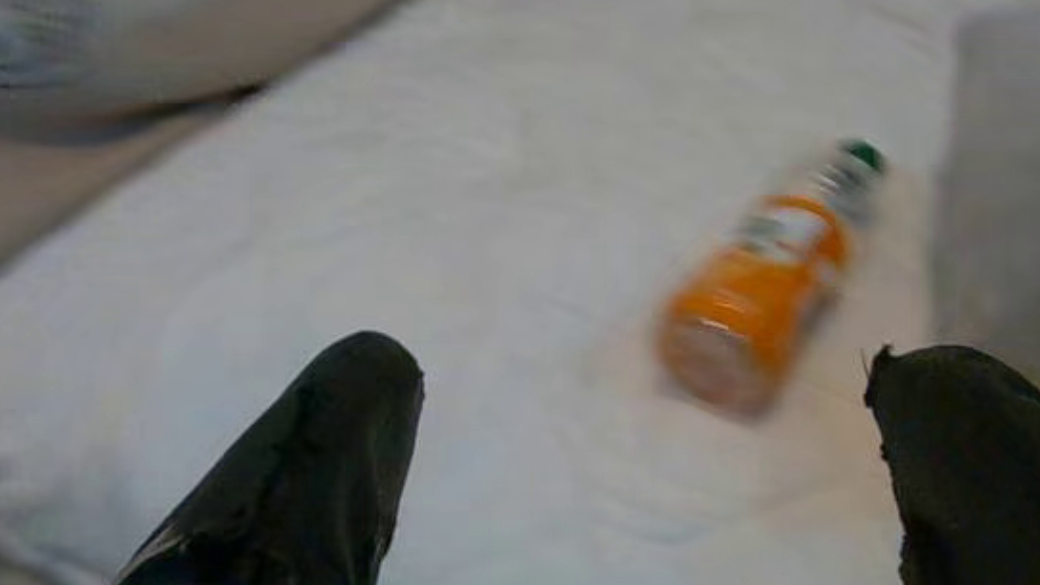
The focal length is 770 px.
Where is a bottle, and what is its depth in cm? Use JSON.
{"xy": [733, 327], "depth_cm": 31.9}
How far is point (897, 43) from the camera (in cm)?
61.0
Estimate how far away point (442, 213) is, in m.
0.476
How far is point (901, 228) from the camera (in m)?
0.430
